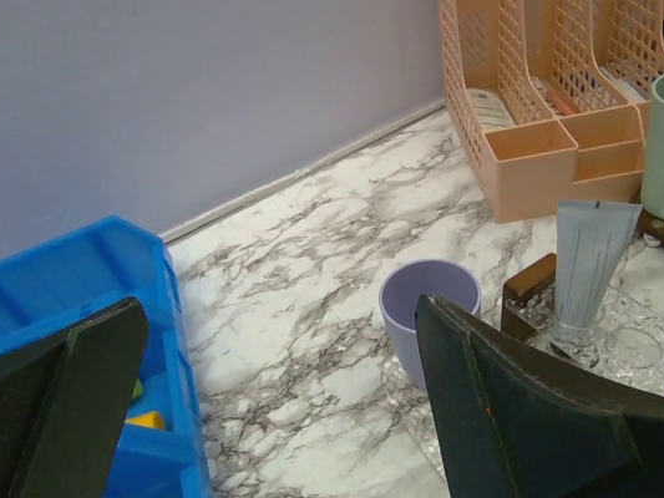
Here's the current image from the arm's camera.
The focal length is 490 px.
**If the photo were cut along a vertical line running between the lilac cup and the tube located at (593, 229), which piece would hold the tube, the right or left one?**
Right

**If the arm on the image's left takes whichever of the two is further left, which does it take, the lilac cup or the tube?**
The lilac cup

